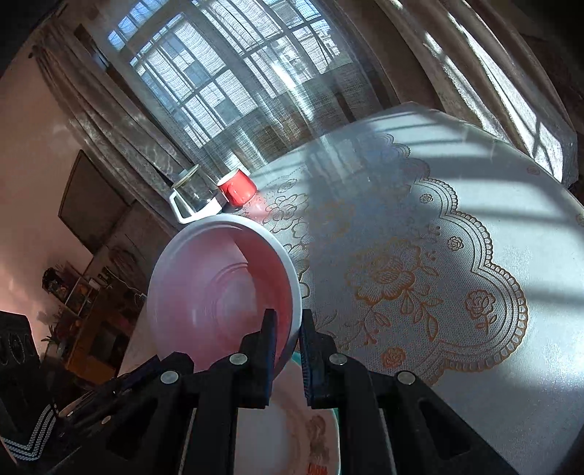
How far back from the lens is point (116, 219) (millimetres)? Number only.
1350
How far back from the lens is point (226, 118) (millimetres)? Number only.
953
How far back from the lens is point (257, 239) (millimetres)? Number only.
133
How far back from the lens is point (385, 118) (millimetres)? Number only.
526
